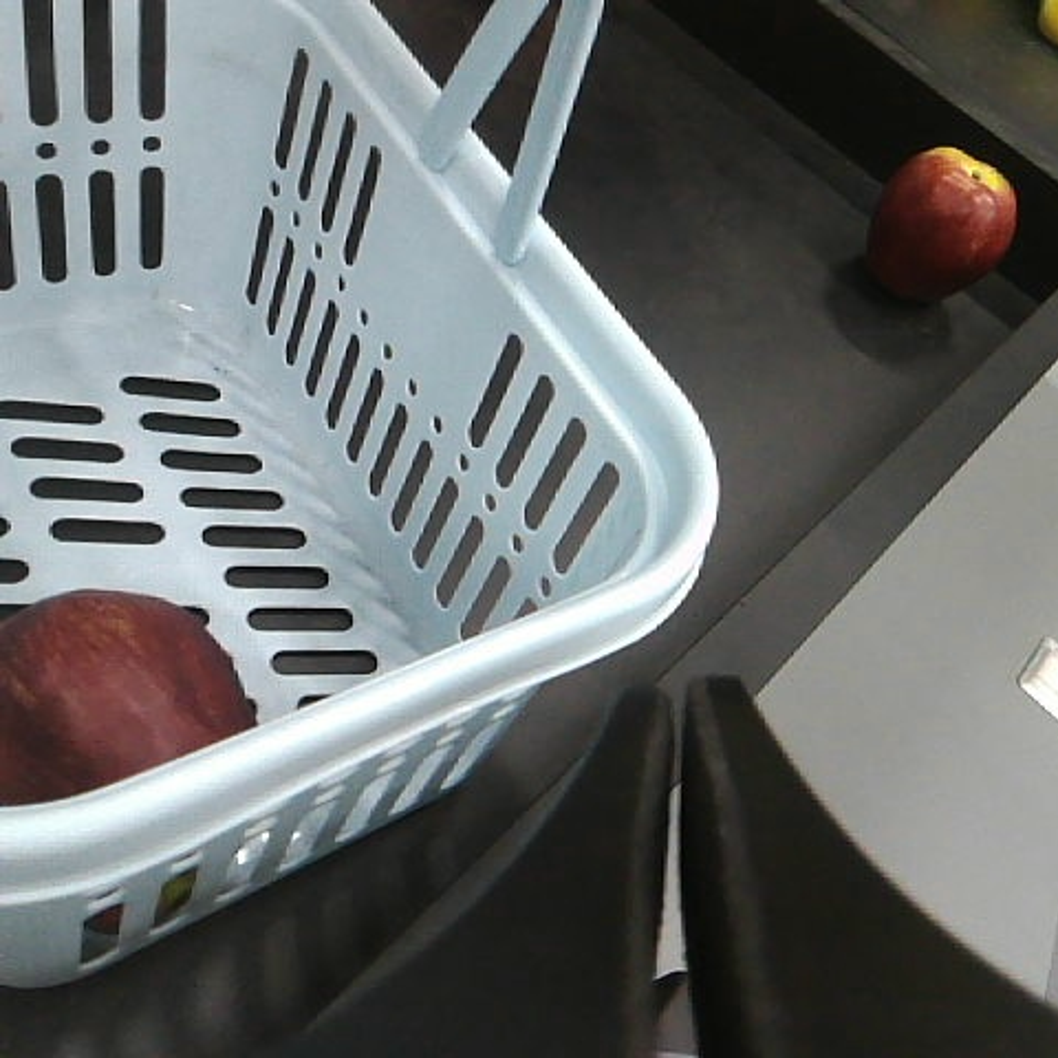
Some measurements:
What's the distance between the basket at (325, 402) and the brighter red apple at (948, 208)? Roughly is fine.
about 36 cm
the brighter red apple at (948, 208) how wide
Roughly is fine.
about 8 cm
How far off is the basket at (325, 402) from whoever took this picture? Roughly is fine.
about 39 cm
